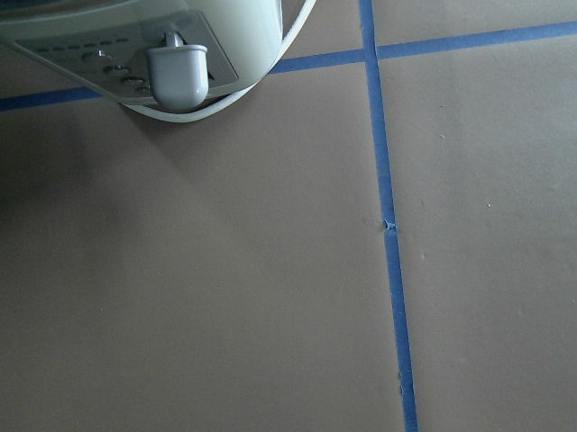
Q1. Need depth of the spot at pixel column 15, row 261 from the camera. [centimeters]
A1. 34.3 centimeters.

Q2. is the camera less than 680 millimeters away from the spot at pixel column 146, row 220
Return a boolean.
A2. True

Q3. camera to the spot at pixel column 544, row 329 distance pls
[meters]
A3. 0.325 meters.

